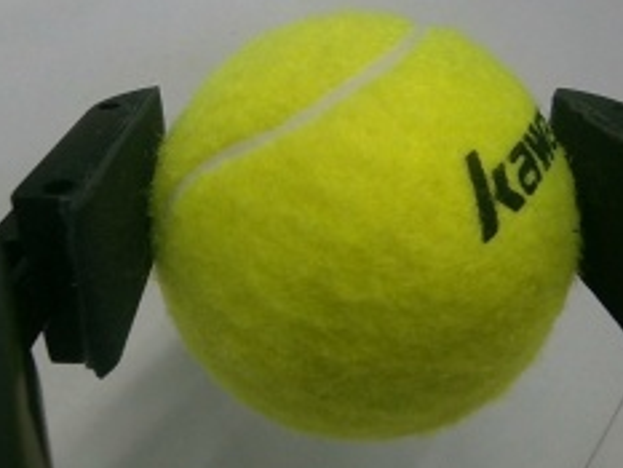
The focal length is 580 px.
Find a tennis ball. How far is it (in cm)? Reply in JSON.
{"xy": [367, 212], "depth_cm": 5.9}
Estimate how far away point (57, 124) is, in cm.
17.1
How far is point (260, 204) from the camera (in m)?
0.062
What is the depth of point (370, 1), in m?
0.217
